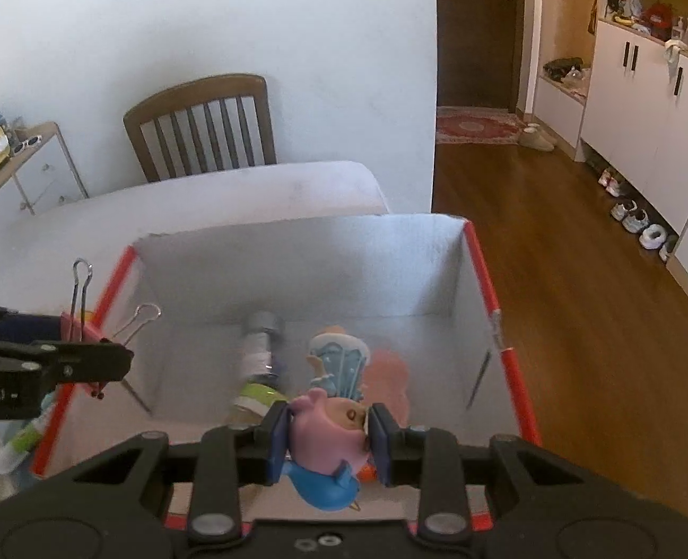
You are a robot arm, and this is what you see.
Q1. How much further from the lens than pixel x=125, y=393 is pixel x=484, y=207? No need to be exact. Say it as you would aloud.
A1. One hundred fifty-four centimetres

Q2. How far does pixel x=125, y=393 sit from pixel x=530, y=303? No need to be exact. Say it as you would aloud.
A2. One hundred thirty-nine centimetres

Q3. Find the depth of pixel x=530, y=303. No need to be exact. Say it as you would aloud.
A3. One hundred thirty-five centimetres

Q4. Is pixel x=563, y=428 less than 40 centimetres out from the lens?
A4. Nope

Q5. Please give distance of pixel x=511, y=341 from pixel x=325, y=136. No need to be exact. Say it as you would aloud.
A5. Ninety-two centimetres

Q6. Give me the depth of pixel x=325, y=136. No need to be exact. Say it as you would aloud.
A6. One hundred twenty-four centimetres

